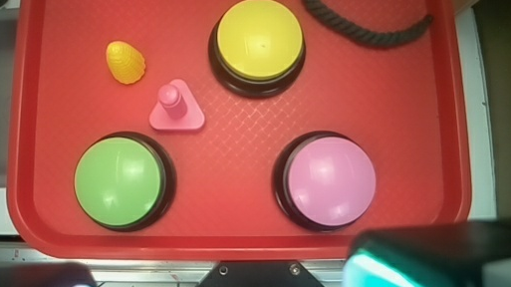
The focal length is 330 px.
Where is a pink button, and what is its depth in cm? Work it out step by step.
Position in the image: (331, 171)
Edges: (331, 137), (331, 226)
Size in the image = 226 - 137 = 89 px
Physical size ≈ 7.1 cm
Depth = focal length · physical size / size in the image = 330 · 7.1 / 89 = 26.3 cm
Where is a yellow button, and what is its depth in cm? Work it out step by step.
Position in the image: (260, 40)
Edges: (229, 9), (289, 68)
Size in the image = √((289 - 229)² + (68 - 9)²) = 84 px
Physical size ≈ 7.0 cm
Depth = focal length · physical size / size in the image = 330 · 7.0 / 84 = 27.5 cm
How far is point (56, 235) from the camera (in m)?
0.284
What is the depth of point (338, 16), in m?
0.295
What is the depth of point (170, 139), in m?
0.295
